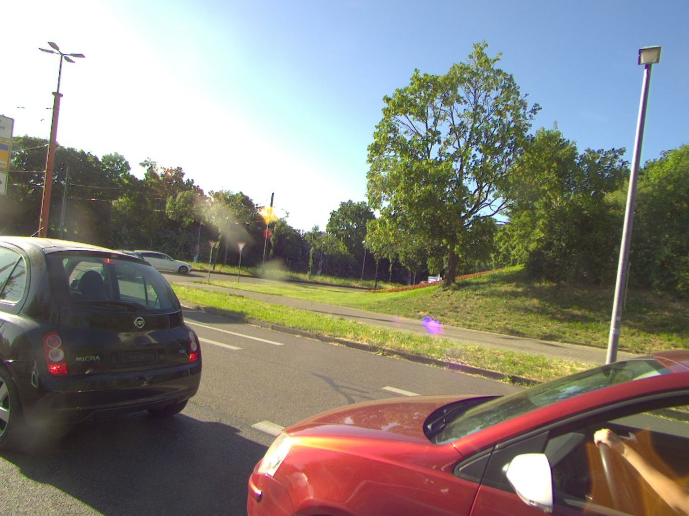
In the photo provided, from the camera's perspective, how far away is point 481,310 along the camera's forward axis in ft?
65.9

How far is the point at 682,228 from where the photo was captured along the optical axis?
19981 mm

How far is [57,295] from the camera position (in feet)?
11.5

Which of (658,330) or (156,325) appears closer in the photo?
(156,325)

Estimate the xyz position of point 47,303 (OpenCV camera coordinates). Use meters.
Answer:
(-2.16, 0.32, 3.40)

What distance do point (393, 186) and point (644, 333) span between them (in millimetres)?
10855

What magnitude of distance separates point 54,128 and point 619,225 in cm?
3114

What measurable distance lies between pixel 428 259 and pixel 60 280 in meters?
43.1

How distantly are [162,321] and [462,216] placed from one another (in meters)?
19.9

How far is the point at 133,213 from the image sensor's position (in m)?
71.0

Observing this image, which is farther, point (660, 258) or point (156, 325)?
point (660, 258)

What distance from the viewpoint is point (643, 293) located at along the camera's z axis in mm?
18651

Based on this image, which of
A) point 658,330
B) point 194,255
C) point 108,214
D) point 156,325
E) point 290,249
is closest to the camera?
point 156,325

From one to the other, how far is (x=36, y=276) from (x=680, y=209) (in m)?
23.7

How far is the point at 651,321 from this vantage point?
16.6 metres

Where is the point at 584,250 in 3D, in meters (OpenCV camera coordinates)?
(10.20, -0.27, 20.77)

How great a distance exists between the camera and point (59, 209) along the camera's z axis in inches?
2452

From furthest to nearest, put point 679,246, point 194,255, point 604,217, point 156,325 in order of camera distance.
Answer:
point 194,255, point 604,217, point 679,246, point 156,325

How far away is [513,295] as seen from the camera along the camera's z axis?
20812 millimetres

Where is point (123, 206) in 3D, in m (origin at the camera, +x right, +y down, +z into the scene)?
(-35.62, -7.92, 76.55)

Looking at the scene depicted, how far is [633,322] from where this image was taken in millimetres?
16697

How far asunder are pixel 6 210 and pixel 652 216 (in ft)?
230

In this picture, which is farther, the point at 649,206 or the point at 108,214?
the point at 108,214
